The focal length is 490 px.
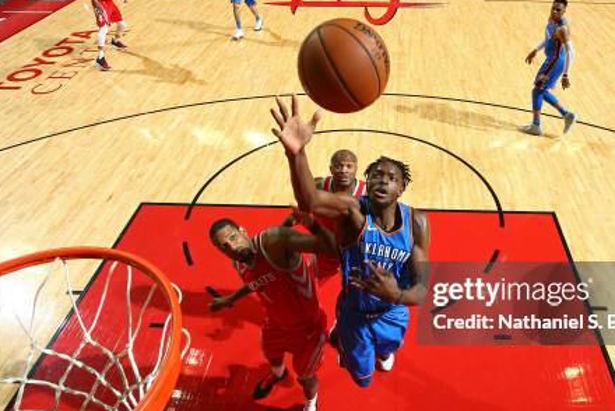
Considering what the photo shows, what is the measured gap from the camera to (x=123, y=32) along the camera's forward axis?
9.40 m

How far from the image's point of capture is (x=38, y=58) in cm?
863

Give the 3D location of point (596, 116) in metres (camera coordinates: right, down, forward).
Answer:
(3.75, -1.15, 6.18)

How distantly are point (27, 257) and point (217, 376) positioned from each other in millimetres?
1488

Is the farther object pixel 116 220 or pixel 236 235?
pixel 116 220

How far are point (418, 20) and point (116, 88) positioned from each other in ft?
18.6

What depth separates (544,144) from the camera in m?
5.69

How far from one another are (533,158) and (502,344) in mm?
2727

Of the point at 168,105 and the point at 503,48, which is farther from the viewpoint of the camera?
the point at 503,48

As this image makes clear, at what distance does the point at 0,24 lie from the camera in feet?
33.2

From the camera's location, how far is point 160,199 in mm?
5194

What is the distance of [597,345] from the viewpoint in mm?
3478

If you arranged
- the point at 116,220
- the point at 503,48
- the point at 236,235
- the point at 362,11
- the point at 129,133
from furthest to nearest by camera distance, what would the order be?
the point at 362,11 → the point at 503,48 → the point at 129,133 → the point at 116,220 → the point at 236,235

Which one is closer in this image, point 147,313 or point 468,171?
point 147,313

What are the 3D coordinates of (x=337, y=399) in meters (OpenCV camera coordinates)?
(0.20, 1.29, 3.26)

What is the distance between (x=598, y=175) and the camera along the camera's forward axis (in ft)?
16.9

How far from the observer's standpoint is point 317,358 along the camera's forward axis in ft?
9.58

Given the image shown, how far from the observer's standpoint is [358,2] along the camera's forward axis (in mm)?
10351

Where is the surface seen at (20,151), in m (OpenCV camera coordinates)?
(-3.43, -0.64, 6.16)

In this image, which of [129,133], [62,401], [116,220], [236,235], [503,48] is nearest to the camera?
[236,235]

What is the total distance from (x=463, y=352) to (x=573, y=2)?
9.65 meters

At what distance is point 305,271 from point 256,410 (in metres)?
1.14

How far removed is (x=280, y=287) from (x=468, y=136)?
4.03m
